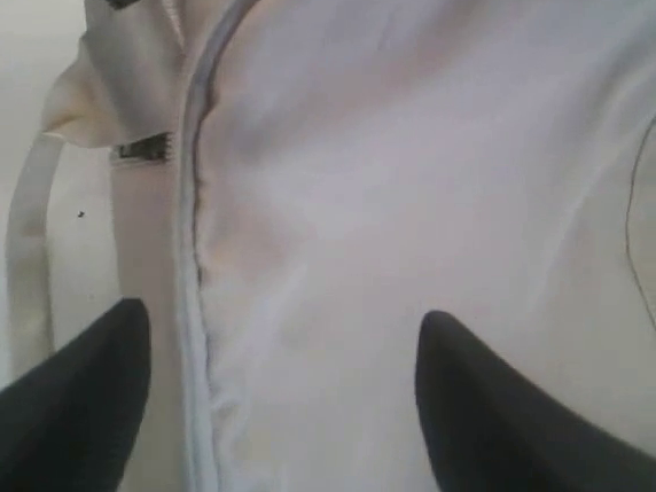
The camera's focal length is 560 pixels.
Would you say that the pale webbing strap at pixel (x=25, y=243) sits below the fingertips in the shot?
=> no
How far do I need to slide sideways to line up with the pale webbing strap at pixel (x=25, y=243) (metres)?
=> left 0.134
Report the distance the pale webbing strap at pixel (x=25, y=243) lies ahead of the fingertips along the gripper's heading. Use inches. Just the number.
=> 6.7
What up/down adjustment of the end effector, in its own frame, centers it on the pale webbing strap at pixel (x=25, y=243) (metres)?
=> down 0.055
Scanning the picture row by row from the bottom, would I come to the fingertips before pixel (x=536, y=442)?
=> no
